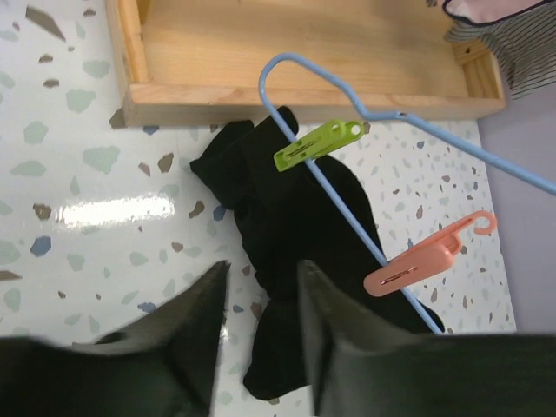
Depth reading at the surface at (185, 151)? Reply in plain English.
Roughly 12.6 inches.
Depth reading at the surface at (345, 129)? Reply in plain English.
Roughly 6.9 inches.
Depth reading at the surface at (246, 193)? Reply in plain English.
Roughly 10.7 inches.
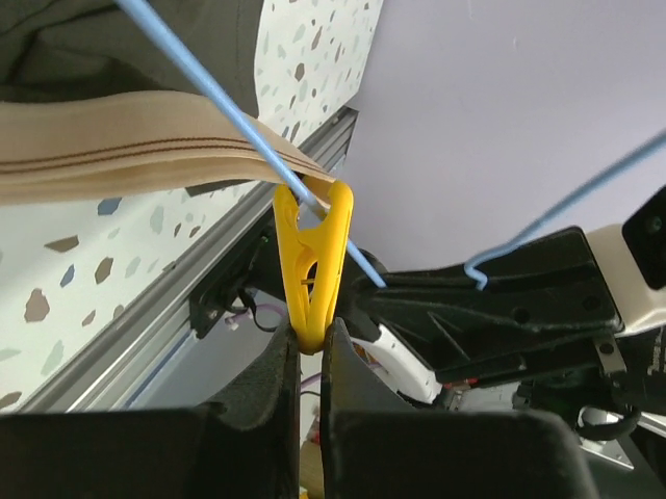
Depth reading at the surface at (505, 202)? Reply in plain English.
Roughly 24.3 inches.
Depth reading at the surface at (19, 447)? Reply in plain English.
Roughly 1.2 inches.
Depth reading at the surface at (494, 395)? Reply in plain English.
Roughly 17.0 inches.
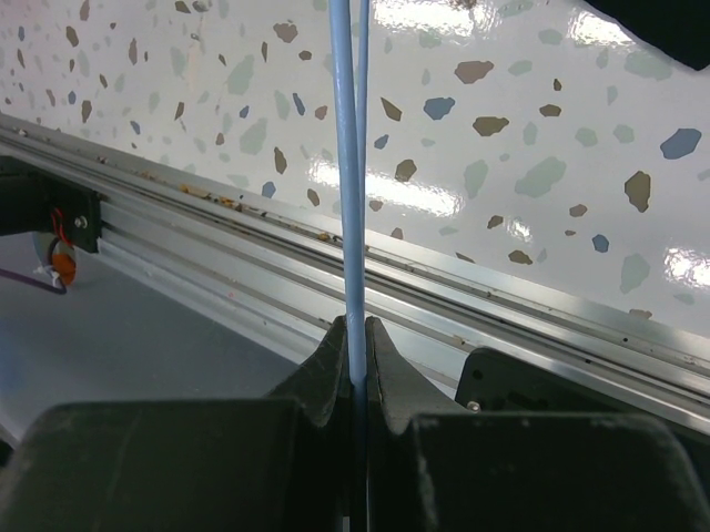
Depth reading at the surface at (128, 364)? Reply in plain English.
Roughly 20.1 inches.
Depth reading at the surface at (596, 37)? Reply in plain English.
Roughly 8.1 inches.
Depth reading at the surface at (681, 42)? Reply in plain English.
Roughly 7.4 inches.
